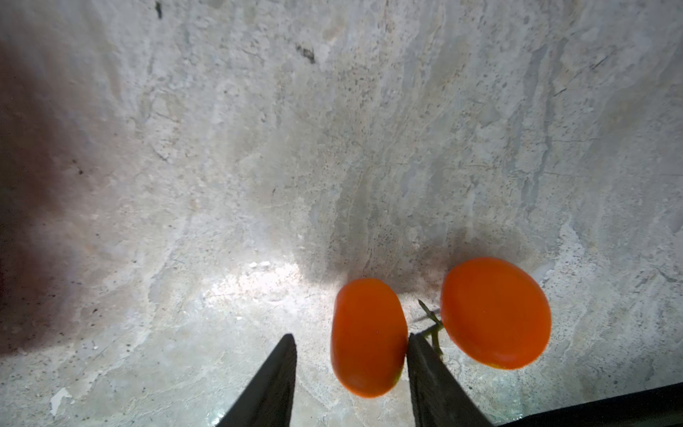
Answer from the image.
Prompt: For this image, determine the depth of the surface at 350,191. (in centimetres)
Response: 11.4 centimetres

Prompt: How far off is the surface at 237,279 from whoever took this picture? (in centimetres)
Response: 12.4 centimetres

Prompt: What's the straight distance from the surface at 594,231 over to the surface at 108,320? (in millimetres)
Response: 257 millimetres

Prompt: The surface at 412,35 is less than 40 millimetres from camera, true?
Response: No

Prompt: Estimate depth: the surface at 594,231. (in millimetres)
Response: 122 millimetres

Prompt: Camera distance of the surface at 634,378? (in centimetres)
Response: 14.6 centimetres

